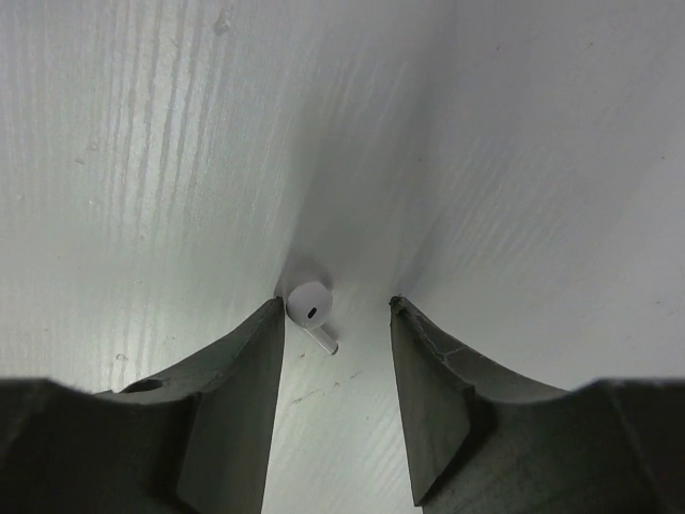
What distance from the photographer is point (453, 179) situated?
13.1 cm

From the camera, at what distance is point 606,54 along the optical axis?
11.6cm

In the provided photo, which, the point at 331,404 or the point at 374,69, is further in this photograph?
the point at 331,404

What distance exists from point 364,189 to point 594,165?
7.4 centimetres

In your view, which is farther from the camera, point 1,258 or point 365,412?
point 365,412

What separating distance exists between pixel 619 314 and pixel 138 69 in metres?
0.186

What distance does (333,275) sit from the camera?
0.480ft

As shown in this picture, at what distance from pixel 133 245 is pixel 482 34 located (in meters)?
0.123

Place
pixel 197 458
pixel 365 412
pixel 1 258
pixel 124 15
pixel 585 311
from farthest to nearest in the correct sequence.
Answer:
pixel 365 412 > pixel 585 311 > pixel 1 258 > pixel 124 15 > pixel 197 458

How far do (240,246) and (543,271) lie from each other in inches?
4.23

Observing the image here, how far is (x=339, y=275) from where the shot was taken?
14.6cm

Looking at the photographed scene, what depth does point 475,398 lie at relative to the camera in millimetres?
62

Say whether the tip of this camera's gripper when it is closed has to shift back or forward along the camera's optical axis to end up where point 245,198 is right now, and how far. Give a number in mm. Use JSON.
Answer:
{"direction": "back", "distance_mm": 19}

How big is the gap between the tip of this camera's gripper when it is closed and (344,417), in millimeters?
61

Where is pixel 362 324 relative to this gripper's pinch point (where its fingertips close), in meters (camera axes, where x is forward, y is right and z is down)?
(0.008, 0.009, 0.008)

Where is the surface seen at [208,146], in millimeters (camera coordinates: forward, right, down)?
(122, -39, -33)

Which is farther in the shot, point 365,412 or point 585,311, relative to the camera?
point 365,412

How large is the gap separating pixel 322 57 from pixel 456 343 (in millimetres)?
83

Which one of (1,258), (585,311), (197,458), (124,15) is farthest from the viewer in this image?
(585,311)

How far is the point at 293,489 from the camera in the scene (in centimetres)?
20.6

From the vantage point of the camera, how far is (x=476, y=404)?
5.9 cm

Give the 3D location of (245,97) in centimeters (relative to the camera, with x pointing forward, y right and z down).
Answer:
(11.6, -2.7, -4.5)

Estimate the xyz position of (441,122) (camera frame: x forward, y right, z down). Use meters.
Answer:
(0.123, 0.029, -0.040)

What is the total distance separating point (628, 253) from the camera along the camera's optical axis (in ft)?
0.488

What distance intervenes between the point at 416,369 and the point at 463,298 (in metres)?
0.059

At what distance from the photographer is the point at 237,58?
111 millimetres

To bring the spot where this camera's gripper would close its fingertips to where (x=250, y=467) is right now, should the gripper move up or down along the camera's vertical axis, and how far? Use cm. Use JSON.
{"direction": "down", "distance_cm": 3.2}
